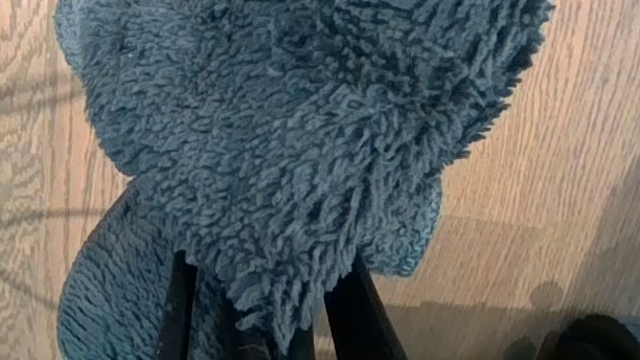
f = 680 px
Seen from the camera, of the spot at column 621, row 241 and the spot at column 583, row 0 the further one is the spot at column 621, row 241.
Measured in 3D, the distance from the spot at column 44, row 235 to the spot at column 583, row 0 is 43 cm.
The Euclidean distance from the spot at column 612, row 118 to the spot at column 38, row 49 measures 42 cm.
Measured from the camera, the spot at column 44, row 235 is 52 cm away.
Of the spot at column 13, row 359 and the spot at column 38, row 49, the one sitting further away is the spot at column 13, row 359.
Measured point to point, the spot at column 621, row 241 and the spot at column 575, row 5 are 20 cm apart.
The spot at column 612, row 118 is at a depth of 54 cm.
